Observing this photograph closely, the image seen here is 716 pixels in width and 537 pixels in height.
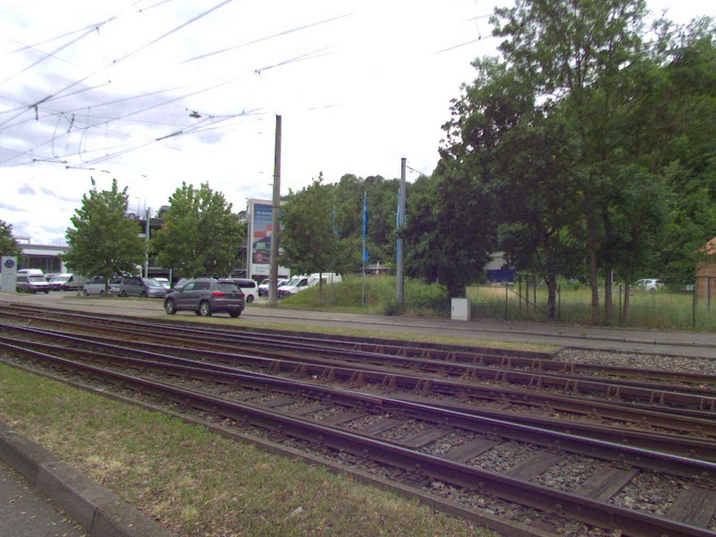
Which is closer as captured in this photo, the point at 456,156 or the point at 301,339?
the point at 301,339

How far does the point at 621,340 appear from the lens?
56.4ft

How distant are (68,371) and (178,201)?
30.4 metres

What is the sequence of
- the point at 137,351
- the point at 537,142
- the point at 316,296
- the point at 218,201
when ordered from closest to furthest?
the point at 137,351, the point at 537,142, the point at 316,296, the point at 218,201

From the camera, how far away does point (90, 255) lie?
150ft

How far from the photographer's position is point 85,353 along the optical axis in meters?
10.7

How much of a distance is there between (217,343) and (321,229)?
1890 centimetres

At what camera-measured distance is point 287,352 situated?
39.4 ft

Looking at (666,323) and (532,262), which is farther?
(532,262)

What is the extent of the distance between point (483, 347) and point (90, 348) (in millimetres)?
8851

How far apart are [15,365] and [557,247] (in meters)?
20.0

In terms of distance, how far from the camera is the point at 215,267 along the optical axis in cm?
3936

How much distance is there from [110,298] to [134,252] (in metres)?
4.22

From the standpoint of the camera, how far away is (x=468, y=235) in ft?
79.5

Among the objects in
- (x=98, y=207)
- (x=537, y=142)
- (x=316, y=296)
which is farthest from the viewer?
(x=98, y=207)

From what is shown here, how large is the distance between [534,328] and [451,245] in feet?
18.7

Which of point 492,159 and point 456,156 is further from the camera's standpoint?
point 456,156

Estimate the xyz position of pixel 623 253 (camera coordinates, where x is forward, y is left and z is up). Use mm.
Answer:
(19811, -10100, 541)

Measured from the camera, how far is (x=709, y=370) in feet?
31.5

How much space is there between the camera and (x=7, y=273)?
5677cm

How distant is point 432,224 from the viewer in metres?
25.3

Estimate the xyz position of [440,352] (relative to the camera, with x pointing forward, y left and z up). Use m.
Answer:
(11.40, -1.79, -1.74)

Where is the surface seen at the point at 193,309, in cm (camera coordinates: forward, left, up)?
(2380, 721, -176)
